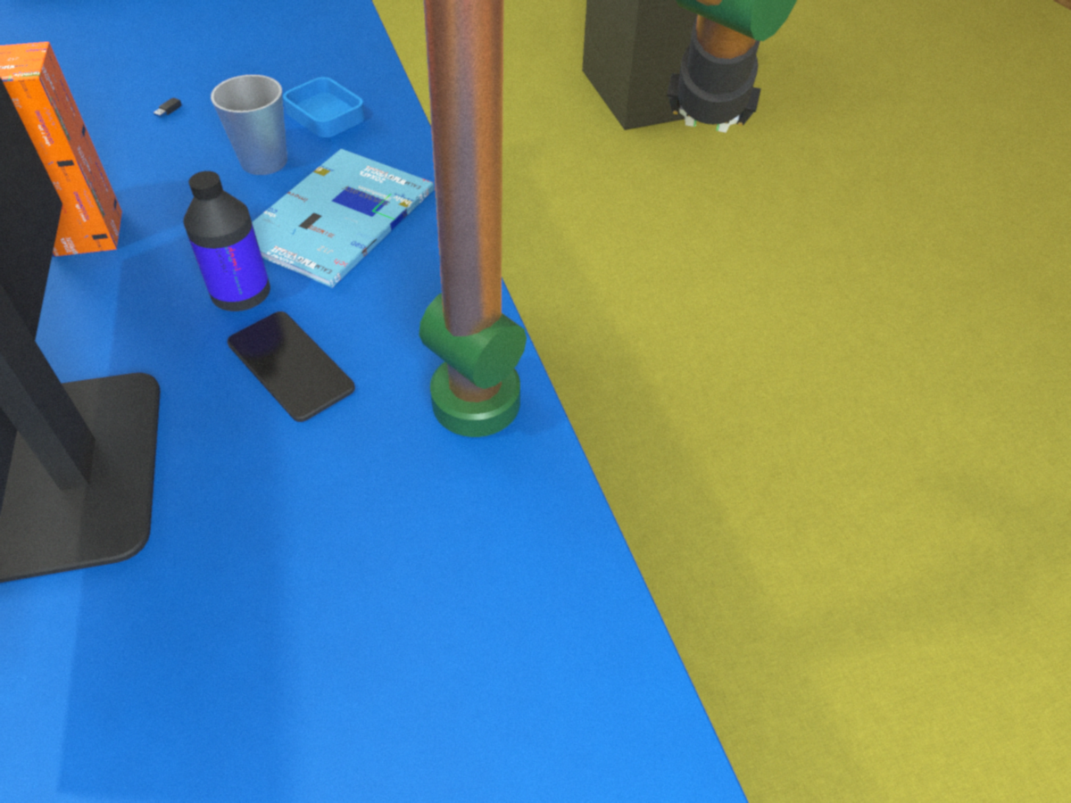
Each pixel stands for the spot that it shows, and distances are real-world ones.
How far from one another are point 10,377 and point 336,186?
0.507 m

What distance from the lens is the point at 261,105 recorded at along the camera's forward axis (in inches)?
43.82

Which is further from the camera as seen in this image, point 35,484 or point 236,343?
point 236,343

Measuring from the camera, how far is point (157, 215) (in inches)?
41.86

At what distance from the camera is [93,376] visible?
89.7 cm

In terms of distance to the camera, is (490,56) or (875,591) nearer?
(490,56)

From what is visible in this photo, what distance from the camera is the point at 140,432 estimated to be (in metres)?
0.839

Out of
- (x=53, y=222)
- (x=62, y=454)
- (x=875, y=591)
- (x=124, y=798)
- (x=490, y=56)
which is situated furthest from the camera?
(x=875, y=591)

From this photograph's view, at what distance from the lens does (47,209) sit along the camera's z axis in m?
0.876

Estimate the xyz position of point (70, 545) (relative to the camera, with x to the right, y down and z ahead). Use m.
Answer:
(-0.406, 0.126, 0.759)

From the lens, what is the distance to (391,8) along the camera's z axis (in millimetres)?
3240

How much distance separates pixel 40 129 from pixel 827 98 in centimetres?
260.2

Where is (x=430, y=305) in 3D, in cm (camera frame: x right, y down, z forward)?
(-9.5, -8.7, 79.1)

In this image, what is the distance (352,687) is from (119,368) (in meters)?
0.441

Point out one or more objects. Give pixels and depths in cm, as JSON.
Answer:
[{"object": "plug", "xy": [168, 107], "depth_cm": 119.6}, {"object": "bottle", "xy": [225, 245], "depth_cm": 89.2}]

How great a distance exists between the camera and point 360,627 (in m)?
0.726

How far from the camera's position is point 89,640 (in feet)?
2.344

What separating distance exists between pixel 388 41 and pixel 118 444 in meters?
0.804
